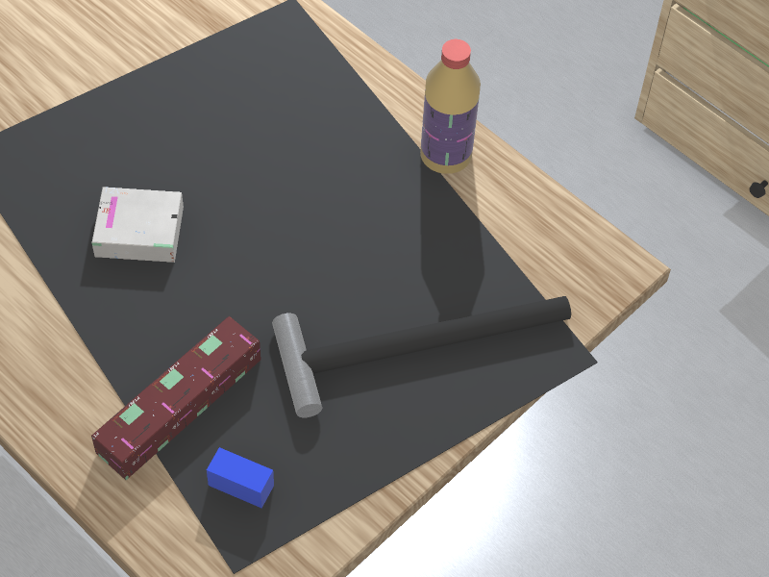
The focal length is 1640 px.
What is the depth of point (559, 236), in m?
1.790
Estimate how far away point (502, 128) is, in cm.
284.4
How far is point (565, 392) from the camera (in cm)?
256.0
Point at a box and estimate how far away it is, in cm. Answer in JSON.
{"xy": [137, 224], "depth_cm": 174.5}
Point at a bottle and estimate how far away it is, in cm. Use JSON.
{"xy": [450, 110], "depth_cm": 173.7}
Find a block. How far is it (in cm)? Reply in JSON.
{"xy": [240, 477], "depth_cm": 158.1}
